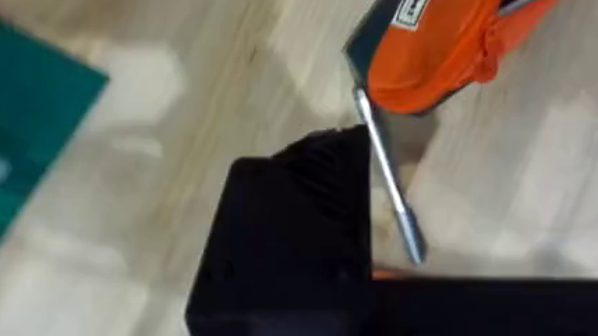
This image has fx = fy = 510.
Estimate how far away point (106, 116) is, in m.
0.314
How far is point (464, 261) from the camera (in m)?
0.404
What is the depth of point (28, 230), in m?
0.303
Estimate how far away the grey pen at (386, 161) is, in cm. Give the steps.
True size ≈ 14.0 cm
Edges: (360, 88), (422, 263)
Size in the image = √((422 − 360)² + (263 − 88)²) = 186 px
Distance = focal length × true size / size in the image = 510 × 14.0 / 186 = 38.4 cm
